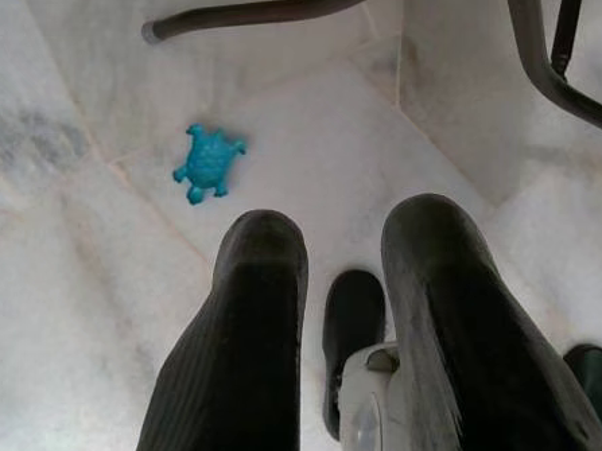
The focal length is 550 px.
Q: How far does the camera sit from the turquoise turtle toy at (x=206, y=162), in m? A rough figure will do.
A: Depth: 0.65 m.
Q: Estimate depth: the surface at (x=595, y=255). (Unit: m) A rough figure will do.
A: The camera is 0.65 m from the surface at (x=595, y=255).
Q: Could you work out the distance between the turquoise turtle toy at (x=206, y=162) and the surface at (x=595, y=255), in m? A rough figure will do.
A: Roughly 0.46 m.
Q: does the surface at (x=589, y=201) exceed 0.5 m in distance from the camera
Answer yes or no.
A: yes
Q: Compute the depth of the surface at (x=463, y=80) in camera coordinates. (Unit: m) A rough figure will do.
A: Estimated at 0.65 m.
